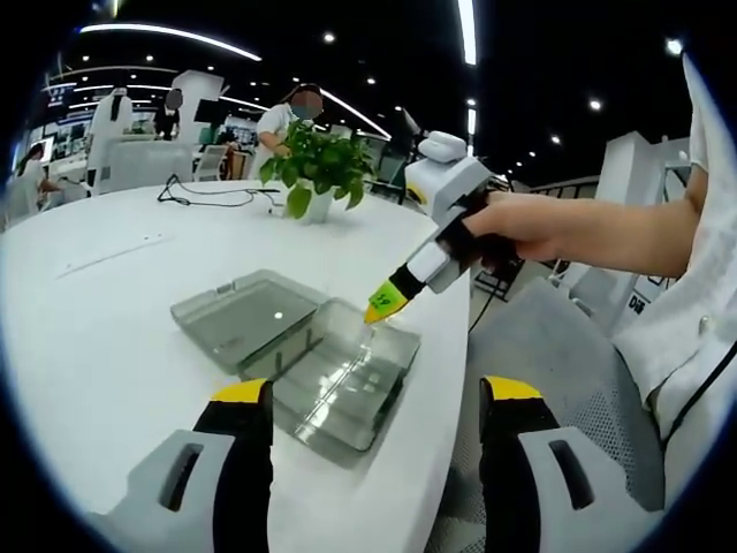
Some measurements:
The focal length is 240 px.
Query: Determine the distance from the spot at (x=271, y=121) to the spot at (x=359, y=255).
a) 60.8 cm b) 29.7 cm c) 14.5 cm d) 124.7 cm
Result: d) 124.7 cm
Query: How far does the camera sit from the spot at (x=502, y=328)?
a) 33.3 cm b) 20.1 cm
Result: a) 33.3 cm
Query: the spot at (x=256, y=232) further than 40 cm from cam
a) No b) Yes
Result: b) Yes
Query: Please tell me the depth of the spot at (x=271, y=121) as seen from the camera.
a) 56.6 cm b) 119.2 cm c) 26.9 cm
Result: b) 119.2 cm
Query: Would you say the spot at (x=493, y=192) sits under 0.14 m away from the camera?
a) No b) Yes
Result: a) No
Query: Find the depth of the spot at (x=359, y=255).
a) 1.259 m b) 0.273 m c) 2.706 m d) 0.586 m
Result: d) 0.586 m
